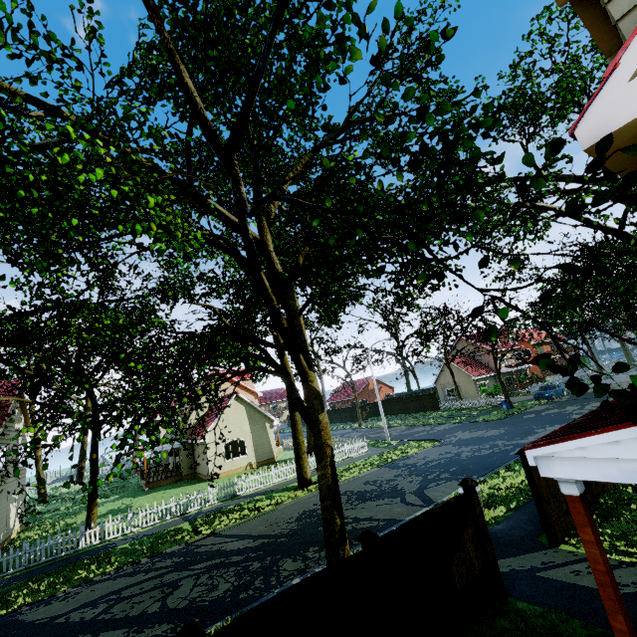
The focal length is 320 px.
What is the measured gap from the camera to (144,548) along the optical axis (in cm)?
1369

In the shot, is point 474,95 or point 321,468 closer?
point 474,95

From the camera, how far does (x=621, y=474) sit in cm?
292

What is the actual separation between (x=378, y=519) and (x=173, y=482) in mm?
23691

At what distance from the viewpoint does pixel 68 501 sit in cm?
2867

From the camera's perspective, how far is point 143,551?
13414 mm

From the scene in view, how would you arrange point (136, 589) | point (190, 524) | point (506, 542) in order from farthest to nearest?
point (190, 524) → point (136, 589) → point (506, 542)

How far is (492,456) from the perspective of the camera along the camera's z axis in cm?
1703

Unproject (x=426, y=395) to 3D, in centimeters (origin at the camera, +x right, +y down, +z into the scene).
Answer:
(1471, 1050, 4338)

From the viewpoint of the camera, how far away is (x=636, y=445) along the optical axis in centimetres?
282

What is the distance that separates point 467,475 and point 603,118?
15746mm

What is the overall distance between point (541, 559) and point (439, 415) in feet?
106

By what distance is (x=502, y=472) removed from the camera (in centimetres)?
1390

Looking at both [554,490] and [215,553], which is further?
[215,553]

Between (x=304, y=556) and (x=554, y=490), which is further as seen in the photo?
(x=304, y=556)

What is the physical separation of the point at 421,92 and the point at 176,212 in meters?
10.9

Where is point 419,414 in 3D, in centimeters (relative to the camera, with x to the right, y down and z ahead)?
(1327, 1262, 4184)

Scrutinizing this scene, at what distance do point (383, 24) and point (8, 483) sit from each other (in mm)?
27998

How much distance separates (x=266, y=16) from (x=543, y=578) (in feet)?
42.1

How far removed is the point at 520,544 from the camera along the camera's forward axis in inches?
322

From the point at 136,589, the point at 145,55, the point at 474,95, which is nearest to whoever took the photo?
the point at 474,95

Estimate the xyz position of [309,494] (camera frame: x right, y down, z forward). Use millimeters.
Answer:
(-502, 9325, 16906)

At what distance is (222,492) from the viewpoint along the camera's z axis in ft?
67.7
